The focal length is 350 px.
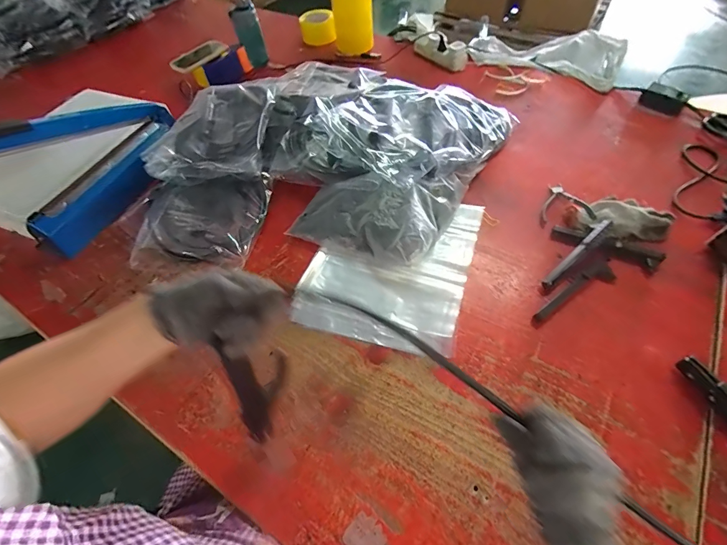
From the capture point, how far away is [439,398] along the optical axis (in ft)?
1.671

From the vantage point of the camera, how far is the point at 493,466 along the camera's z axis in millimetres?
458

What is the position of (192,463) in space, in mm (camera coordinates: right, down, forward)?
(-239, 267, 483)

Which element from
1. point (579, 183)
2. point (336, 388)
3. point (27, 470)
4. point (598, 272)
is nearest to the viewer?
point (27, 470)

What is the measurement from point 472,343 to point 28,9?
175.7cm

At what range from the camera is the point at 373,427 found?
49.2 cm

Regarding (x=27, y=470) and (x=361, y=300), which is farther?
(x=361, y=300)

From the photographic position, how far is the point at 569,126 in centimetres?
86.1

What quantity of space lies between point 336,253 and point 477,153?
0.394m

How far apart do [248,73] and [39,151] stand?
2.038ft

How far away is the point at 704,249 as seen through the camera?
0.615 meters

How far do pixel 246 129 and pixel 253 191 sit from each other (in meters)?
0.127

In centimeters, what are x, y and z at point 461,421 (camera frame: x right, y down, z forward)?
(13.8, 21.0, 48.9)

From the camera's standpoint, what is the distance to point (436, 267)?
2.086ft

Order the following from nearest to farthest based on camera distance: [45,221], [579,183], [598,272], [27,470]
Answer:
[27,470] < [598,272] < [45,221] < [579,183]

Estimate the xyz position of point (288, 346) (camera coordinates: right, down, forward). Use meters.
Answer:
(-0.120, 0.119, 0.554)

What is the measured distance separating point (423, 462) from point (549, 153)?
722 mm

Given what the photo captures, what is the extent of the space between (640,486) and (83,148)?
1121 mm

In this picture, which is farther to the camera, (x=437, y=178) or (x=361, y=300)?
(x=437, y=178)

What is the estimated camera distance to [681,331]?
53.3 centimetres

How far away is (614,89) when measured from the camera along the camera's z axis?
2.995 ft

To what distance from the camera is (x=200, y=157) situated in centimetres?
74.7
